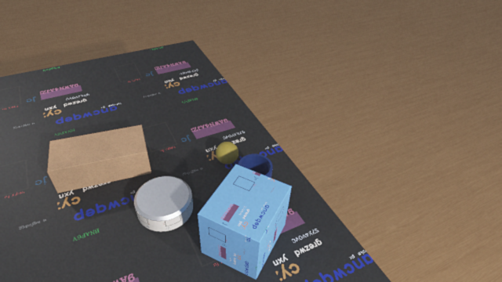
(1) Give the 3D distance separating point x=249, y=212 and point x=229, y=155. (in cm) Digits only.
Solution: 17.8
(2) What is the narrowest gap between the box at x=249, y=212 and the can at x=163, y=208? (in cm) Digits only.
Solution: 4.7
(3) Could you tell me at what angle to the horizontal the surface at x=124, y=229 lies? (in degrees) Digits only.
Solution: 0
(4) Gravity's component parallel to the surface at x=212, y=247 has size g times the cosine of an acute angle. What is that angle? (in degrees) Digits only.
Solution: 0
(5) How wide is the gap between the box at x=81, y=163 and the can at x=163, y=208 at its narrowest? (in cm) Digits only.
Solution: 4.2
